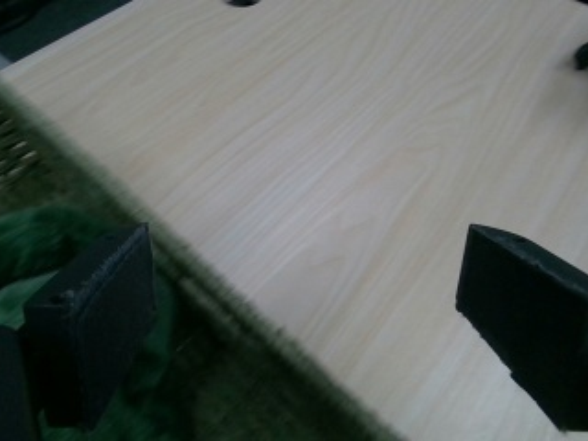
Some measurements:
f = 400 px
Prompt: In terms of distance from the camera, does the spot at pixel column 267, row 182 exceed the spot at pixel column 524, row 300?
Response: Yes.

Prompt: In terms of distance from the camera, does the spot at pixel column 421, row 24 exceed the spot at pixel column 206, row 329?
Response: Yes.

Prompt: In terms of distance from the camera, does the spot at pixel column 542, row 127 exceed the spot at pixel column 203, row 210?
Response: Yes.

